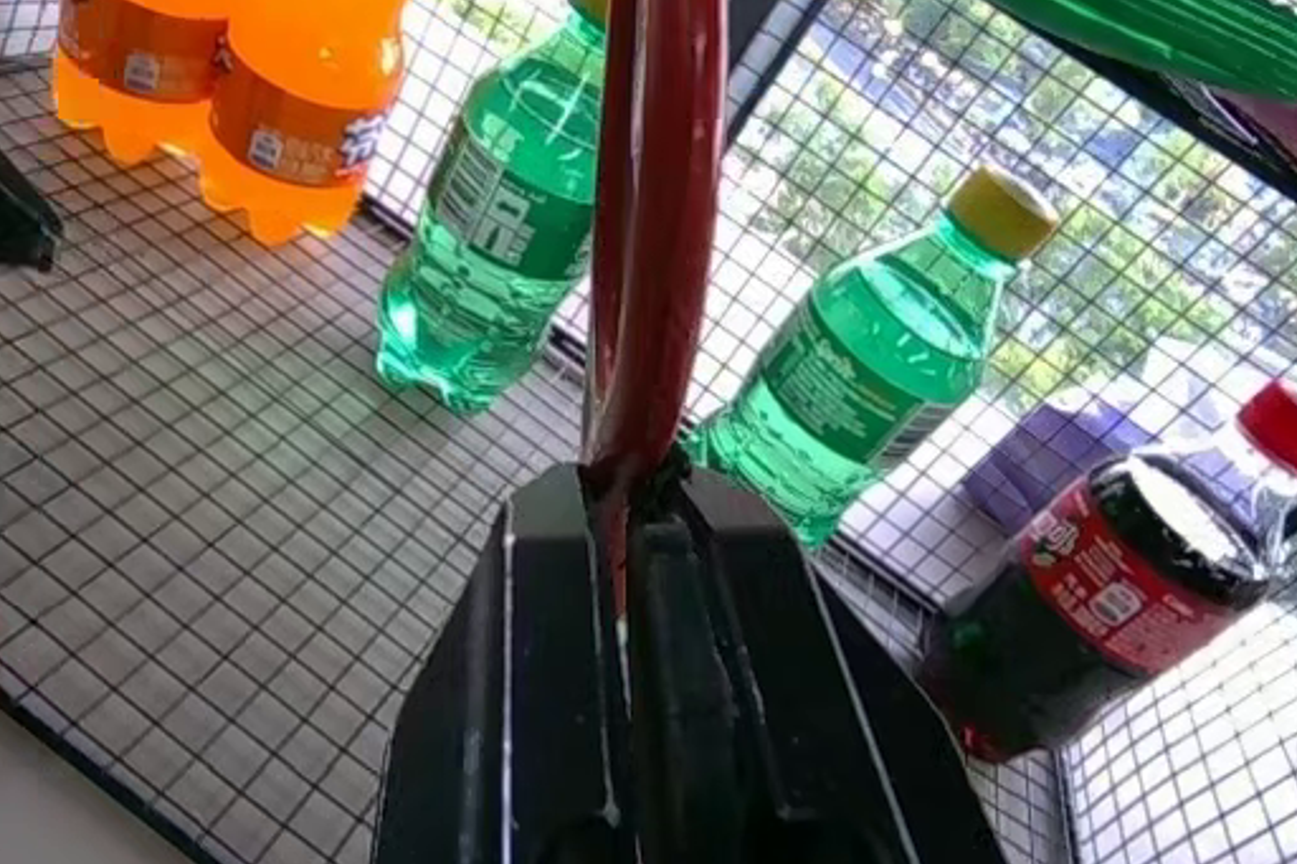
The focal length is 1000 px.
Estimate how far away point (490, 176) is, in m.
0.296
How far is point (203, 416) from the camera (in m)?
0.306
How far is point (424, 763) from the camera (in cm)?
6.2
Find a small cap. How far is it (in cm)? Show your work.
Pixel: (994, 206)
Endpoints: (961, 183), (1040, 242)
Span in pixels = √((1040 - 961)² + (242 - 183)²) = 99 px
True span ≈ 2.9 cm
Depth = focal length · true span / span in pixels = 1000 · 2.9 / 99 = 29.3 cm
